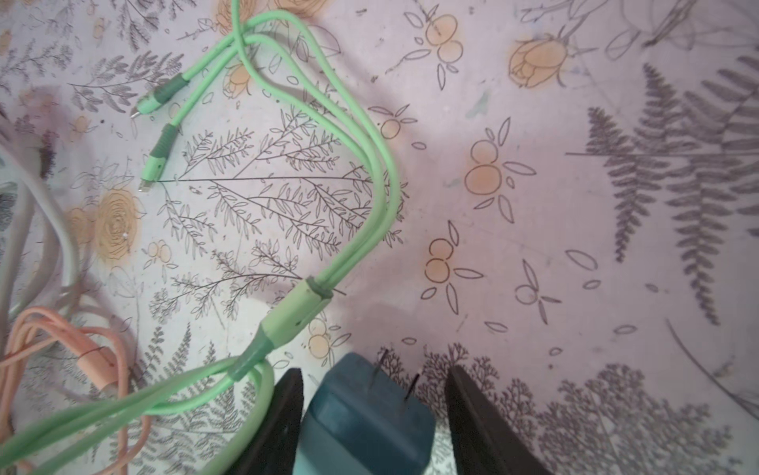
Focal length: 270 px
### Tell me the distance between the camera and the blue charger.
8.4 centimeters from the camera.

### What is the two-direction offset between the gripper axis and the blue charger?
0.1 centimeters left and 0.2 centimeters down.

